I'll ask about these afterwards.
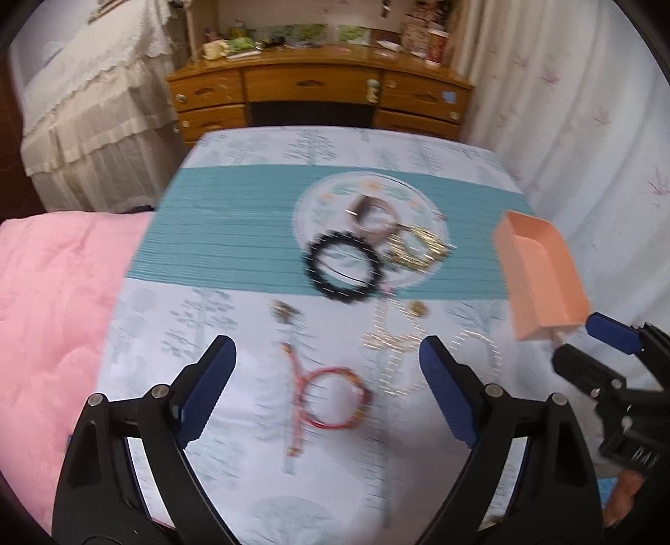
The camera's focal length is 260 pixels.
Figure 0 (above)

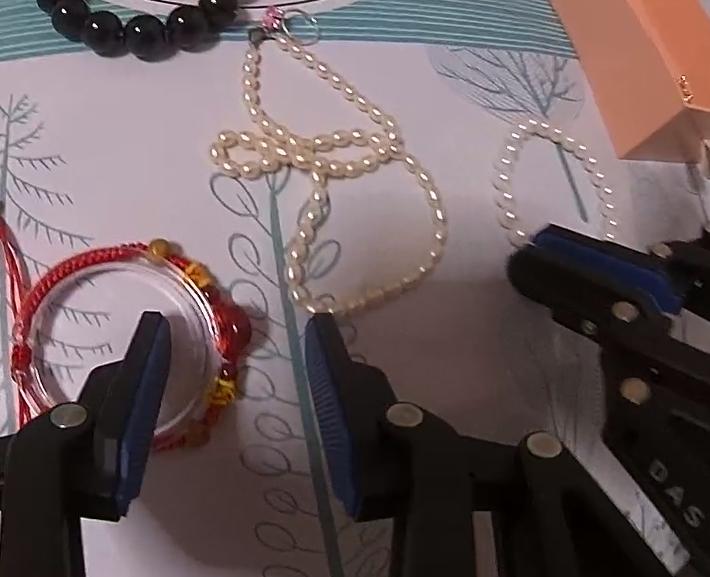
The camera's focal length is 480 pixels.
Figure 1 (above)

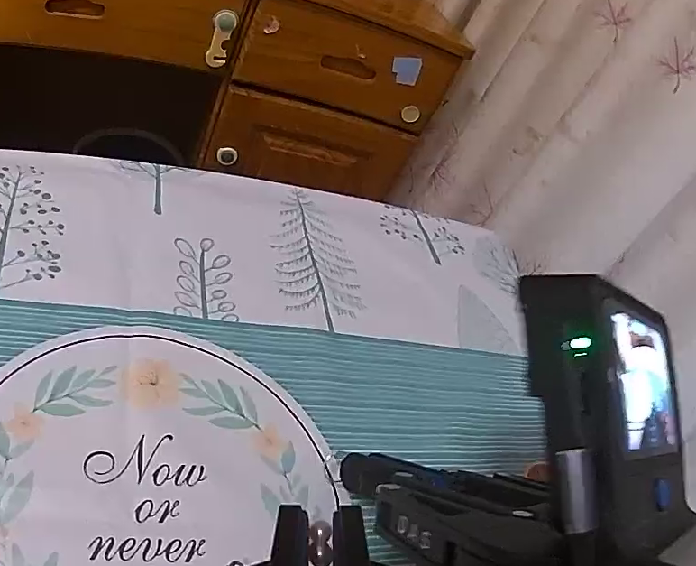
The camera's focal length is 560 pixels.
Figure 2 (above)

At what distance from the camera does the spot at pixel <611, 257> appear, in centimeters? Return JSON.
{"result_cm": 58.4}
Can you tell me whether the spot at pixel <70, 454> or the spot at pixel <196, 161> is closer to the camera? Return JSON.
{"result": "spot at pixel <70, 454>"}
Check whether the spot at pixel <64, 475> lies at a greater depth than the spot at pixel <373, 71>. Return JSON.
{"result": false}
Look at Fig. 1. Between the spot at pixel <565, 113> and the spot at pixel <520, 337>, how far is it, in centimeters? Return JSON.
{"result_cm": 11.1}
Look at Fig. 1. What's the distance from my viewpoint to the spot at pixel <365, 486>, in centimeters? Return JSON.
{"result_cm": 7.5}
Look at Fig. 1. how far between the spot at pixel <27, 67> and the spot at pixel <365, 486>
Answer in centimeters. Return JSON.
{"result_cm": 16.8}
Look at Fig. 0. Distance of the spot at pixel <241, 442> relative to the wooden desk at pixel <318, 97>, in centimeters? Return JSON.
{"result_cm": 99.5}
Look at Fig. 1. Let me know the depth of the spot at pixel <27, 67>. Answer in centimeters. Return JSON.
{"result_cm": 12.5}
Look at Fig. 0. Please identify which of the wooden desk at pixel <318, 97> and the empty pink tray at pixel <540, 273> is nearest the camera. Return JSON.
{"result": "empty pink tray"}
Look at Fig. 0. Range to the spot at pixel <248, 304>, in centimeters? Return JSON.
{"result_cm": 26.5}
